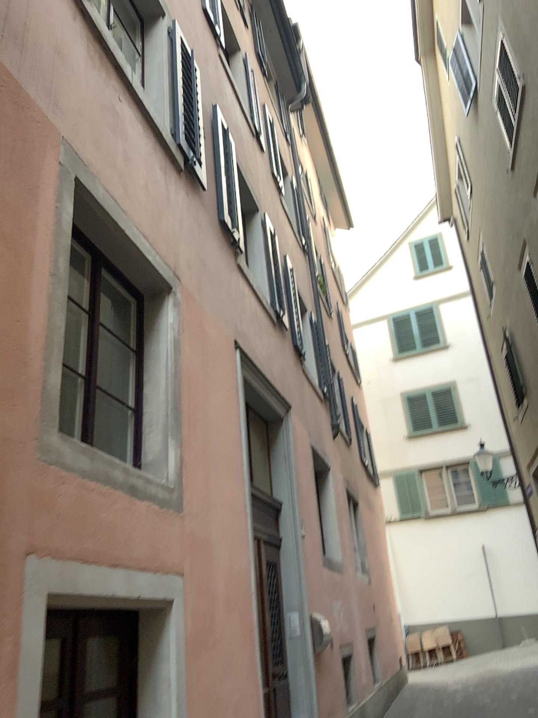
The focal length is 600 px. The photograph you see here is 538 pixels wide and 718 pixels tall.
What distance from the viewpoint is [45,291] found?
2338mm

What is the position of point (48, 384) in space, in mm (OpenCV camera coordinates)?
(-830, 101, 2244)

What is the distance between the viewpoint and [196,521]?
3438 mm

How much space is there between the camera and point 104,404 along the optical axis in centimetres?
358

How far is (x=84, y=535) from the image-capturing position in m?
2.31

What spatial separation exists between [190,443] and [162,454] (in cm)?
30

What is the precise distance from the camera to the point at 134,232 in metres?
3.25

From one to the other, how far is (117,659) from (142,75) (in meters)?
3.90

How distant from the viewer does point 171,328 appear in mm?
3684

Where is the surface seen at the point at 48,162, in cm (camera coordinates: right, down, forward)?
(-94, -82, 254)

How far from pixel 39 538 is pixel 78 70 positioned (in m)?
2.26

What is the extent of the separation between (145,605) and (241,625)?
128 cm

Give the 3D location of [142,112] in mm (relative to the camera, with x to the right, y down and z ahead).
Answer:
(-815, -1567, 3854)

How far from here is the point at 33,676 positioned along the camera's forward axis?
6.26ft

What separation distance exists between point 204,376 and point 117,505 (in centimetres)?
151

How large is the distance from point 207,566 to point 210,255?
2.35m

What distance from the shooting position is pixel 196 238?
4445mm

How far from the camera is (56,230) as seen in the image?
2.51 m
